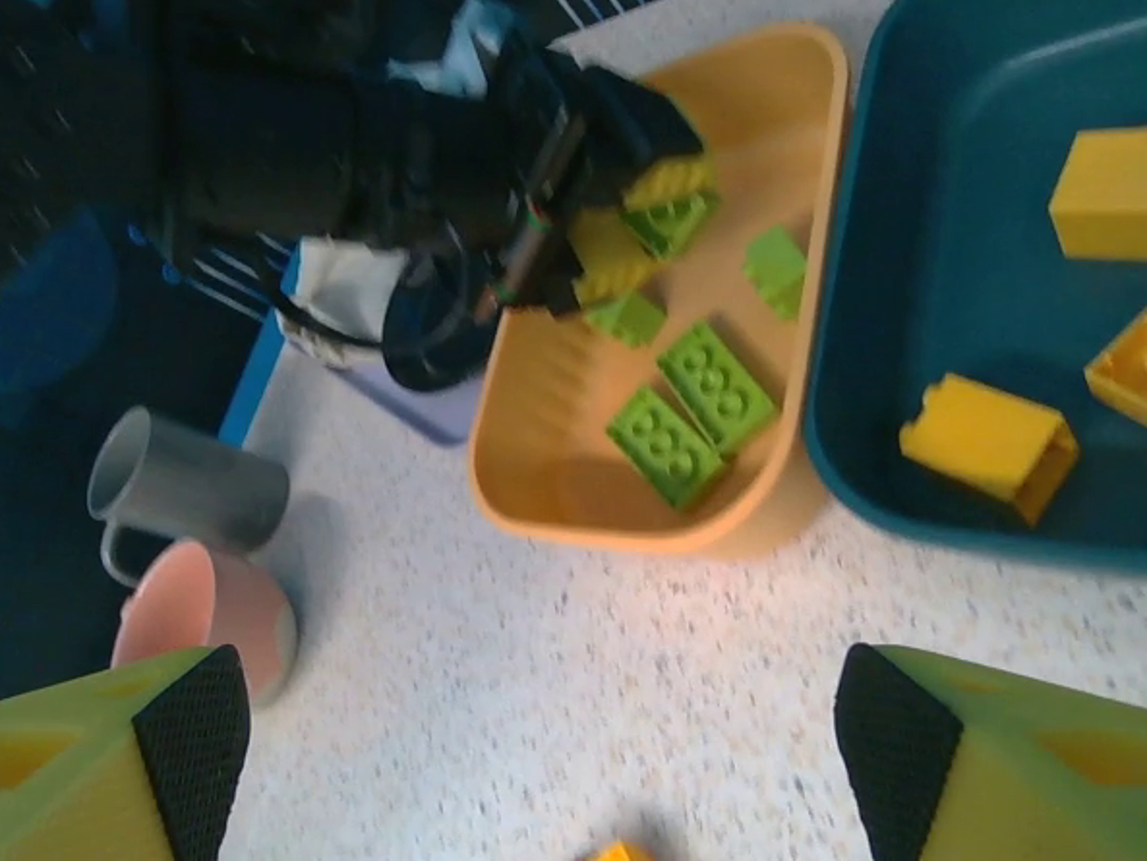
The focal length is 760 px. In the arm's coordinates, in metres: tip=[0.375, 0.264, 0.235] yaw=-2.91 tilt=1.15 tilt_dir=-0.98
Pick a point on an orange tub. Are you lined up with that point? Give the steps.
Orange tub: pixel (763, 95)
Spot straight below the gripper: (976, 800)
Gap right in the image ≈ 0.004 m
Gap up in the image ≈ 0.303 m
Image right, in the arm's axes = (cos(yaw), sin(yaw)) = (cos(-2.91), sin(-2.91)) = (-0.973, -0.230)
Image up, in the arm's axes = (-sin(yaw), cos(yaw)) = (0.230, -0.973)
Move = gap right * image right + gap up * image up = 0.004 * (-0.973, -0.230) + 0.303 * (0.230, -0.973) = (0.066, -0.296) m
Goal = tip + move = (0.375, 0.264) + (0.066, -0.296) = (0.441, -0.032) m
Distance to move = sqrt(0.066^2 + (-0.296)^2) = 0.303 m
Lined up (within 0.02 m)? 0.303 >= 0.02, so no
